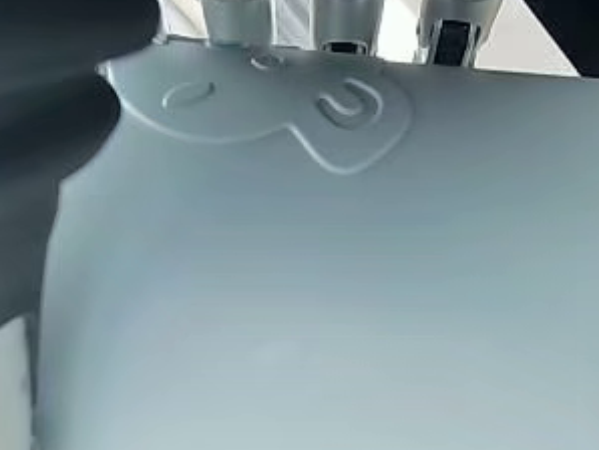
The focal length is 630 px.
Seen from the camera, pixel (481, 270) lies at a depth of 8.8 centimeters.
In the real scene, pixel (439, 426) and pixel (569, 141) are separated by 4.8 centimeters, point to point.
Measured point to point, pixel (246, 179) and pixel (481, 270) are 3.6 centimeters apart.
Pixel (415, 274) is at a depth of 8.7 centimeters.
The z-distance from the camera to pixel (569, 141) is 9.9 centimeters.
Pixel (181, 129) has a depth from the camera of 9.7 centimeters.
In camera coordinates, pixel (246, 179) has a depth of 9.2 centimeters.
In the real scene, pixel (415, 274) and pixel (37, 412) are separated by 5.7 centimeters, point to point.
